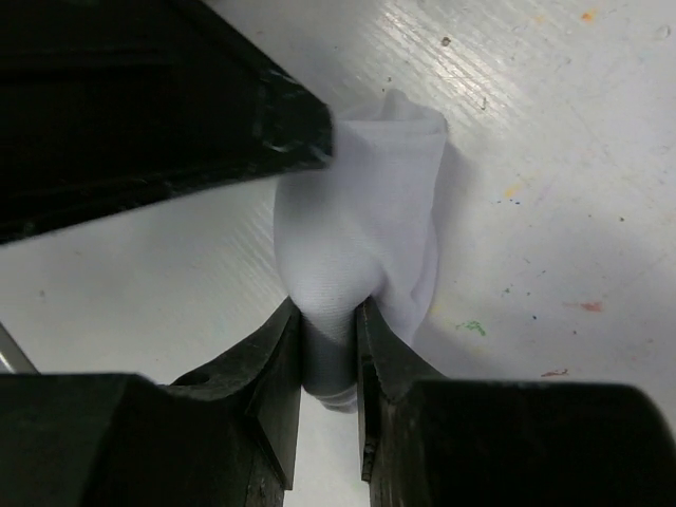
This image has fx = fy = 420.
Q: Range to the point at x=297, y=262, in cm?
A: 12.5
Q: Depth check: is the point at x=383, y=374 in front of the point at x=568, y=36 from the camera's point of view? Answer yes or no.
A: yes
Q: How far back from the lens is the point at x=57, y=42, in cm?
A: 6.3
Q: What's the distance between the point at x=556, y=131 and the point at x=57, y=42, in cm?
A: 13.5
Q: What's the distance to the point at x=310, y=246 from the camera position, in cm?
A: 12.4
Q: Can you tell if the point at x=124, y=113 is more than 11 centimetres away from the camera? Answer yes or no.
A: no
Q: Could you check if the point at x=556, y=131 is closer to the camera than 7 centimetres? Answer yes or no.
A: no
